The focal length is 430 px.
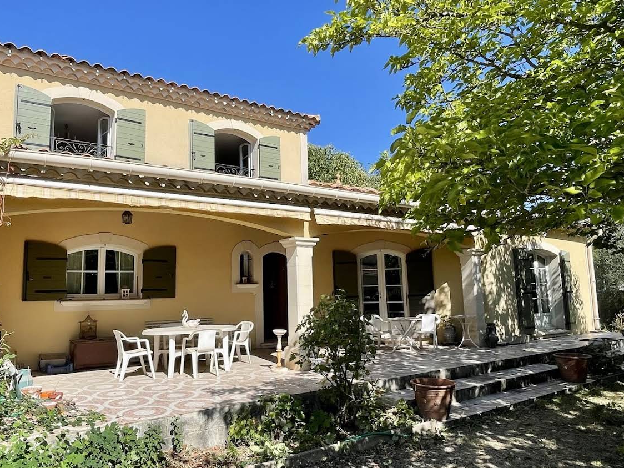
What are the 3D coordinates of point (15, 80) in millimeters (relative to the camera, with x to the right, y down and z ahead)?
(-5812, -3013, 8151)

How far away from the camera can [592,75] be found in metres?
4.29

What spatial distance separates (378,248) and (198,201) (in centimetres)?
630

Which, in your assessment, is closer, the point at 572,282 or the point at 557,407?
the point at 557,407

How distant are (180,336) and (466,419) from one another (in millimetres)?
5900

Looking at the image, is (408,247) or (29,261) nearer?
(29,261)

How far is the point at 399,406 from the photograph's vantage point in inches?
247

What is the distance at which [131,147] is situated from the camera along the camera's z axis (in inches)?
362

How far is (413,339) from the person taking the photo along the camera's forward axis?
435 inches

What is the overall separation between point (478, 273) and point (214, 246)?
6.94m

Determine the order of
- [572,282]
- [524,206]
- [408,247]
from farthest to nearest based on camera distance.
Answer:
[572,282]
[408,247]
[524,206]

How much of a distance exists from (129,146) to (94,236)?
6.78 feet

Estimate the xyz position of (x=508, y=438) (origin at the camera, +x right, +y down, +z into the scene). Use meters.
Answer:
(2.64, 2.76, 6.02)

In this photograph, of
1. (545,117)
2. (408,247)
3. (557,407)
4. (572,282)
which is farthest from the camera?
(572,282)

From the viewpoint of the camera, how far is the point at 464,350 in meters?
10.6

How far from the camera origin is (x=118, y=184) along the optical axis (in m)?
6.33

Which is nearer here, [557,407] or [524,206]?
[524,206]

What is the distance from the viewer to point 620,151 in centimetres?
287

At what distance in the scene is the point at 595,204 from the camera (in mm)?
3217

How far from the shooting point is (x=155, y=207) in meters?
6.74

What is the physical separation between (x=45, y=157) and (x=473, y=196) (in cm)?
532

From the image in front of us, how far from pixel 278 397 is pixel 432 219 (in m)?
3.09

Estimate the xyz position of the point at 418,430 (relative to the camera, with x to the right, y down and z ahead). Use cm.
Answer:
(147, 274, 615)
